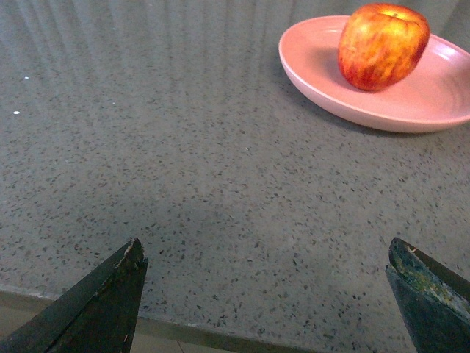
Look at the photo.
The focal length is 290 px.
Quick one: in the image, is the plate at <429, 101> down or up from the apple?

down

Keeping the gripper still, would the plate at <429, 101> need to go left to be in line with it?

yep

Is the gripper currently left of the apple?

yep

